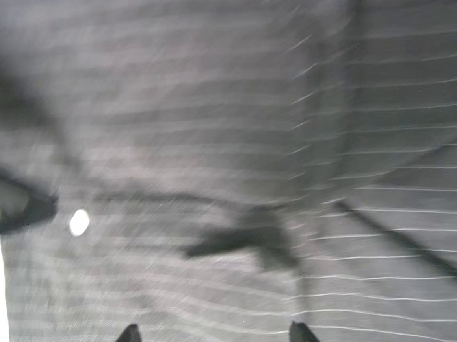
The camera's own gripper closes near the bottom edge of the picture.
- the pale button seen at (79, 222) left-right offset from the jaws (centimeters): left 9.3
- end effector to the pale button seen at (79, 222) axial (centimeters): 9.8
